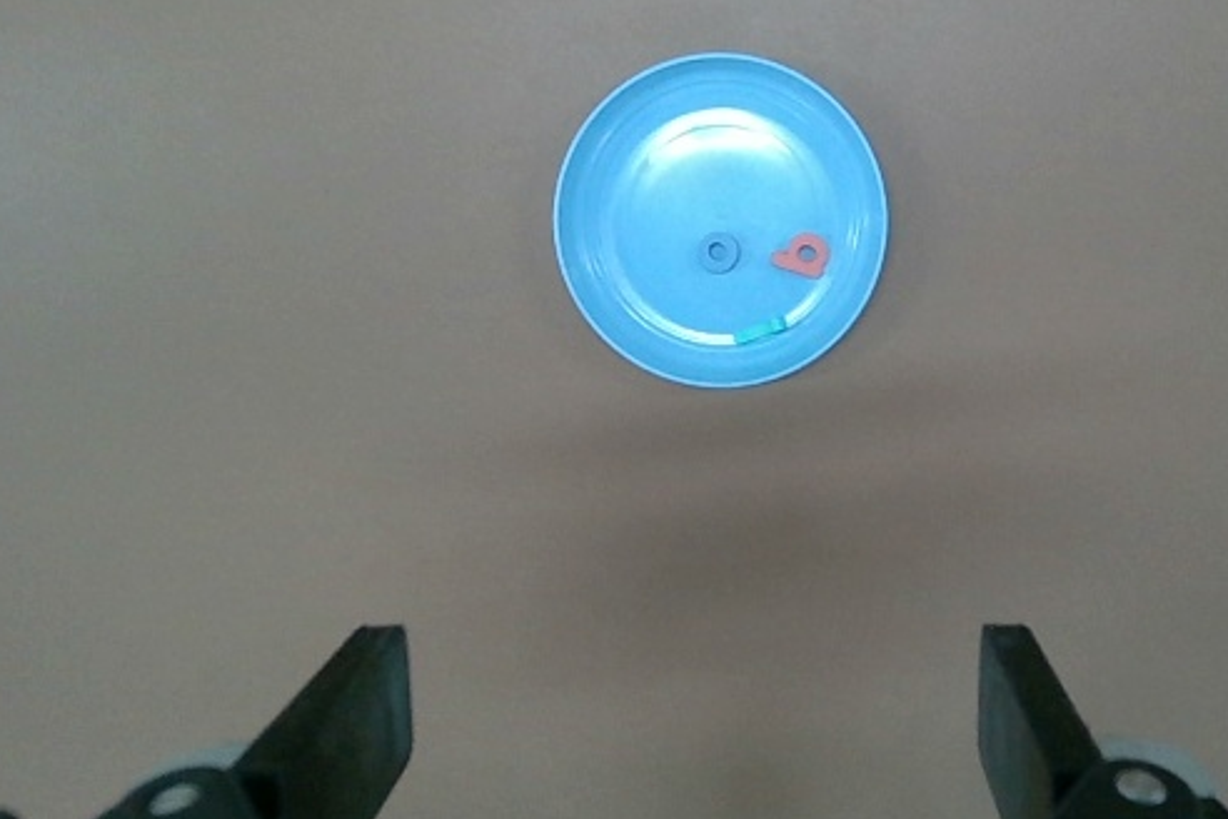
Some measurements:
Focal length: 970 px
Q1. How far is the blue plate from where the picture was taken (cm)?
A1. Close to 59.2 centimetres.

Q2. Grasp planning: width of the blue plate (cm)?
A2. The blue plate: about 19.7 centimetres.

